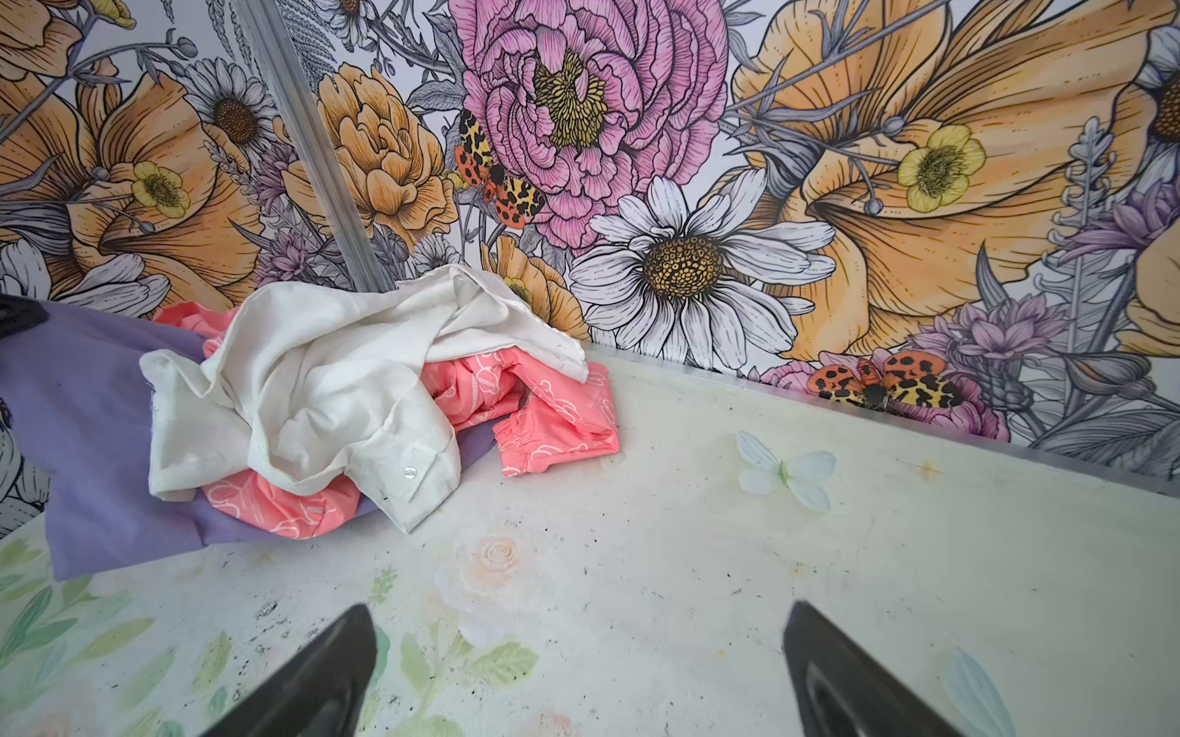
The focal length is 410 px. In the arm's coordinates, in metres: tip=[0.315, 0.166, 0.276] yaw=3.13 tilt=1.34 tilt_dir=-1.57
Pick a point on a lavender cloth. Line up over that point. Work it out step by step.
Lavender cloth: pixel (100, 492)
Going straight down, the gripper lands: below the picture
Gap right in the picture: about -0.361 m
Gap up in the picture: about 0.152 m
Picture right, in the arm's axes = (cos(yaw), sin(yaw)) = (cos(3.13), sin(3.13)) = (-1.000, 0.012)
Picture up, in the arm's axes = (-sin(yaw), cos(yaw)) = (-0.012, -1.000)
Move = gap right * picture right + gap up * picture up = -0.361 * (-1.000, 0.012) + 0.152 * (-0.012, -1.000) = (0.359, -0.156) m
New position = tip + move = (0.315, 0.166) + (0.359, -0.156) = (0.674, 0.010) m
Distance to move = sqrt(0.359^2 + (-0.156)^2) = 0.391 m
Lined up already (within 0.02 m)? 0.391 >= 0.02, so no
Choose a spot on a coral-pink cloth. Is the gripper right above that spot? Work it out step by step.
Coral-pink cloth: pixel (563, 428)
Going straight down, the gripper lands: below the picture
Gap right in the picture: about -0.030 m
Gap up in the picture: about 0.285 m
Picture right, in the arm's axes = (cos(yaw), sin(yaw)) = (cos(3.13), sin(3.13)) = (-1.000, 0.012)
Picture up, in the arm's axes = (-sin(yaw), cos(yaw)) = (-0.012, -1.000)
Move = gap right * picture right + gap up * picture up = -0.030 * (-1.000, 0.012) + 0.285 * (-0.012, -1.000) = (0.027, -0.285) m
New position = tip + move = (0.315, 0.166) + (0.027, -0.285) = (0.342, -0.119) m
Distance to move = sqrt(0.027^2 + (-0.285)^2) = 0.286 m
Lined up (within 0.02 m)? 0.286 >= 0.02, so no
